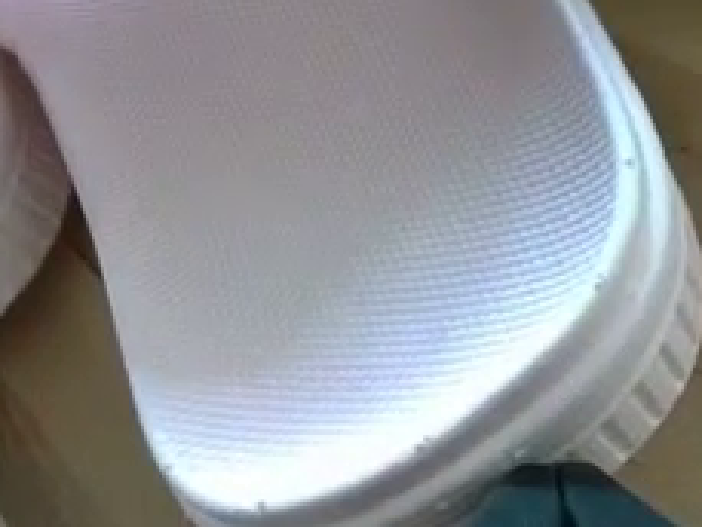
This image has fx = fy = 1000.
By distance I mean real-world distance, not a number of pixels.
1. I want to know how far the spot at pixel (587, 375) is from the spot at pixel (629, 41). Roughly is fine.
roughly 7 centimetres
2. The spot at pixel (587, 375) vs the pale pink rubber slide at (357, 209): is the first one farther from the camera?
no
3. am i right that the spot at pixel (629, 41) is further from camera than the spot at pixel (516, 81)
yes
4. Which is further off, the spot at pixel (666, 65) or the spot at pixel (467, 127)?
the spot at pixel (666, 65)
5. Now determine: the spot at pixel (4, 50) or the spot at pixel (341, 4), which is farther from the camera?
the spot at pixel (4, 50)
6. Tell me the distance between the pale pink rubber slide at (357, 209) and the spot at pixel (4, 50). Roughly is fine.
roughly 9 centimetres
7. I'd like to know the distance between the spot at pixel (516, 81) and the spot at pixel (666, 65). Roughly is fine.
roughly 4 centimetres
